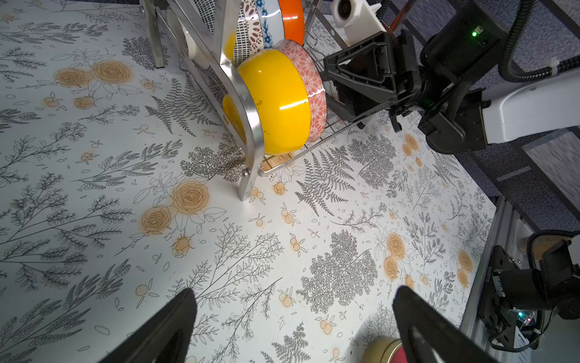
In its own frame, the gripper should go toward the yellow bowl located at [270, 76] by 0.021 meters left and 0.083 meters up.
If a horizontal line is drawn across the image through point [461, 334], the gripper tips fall above it.
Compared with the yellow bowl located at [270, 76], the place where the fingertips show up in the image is lower.
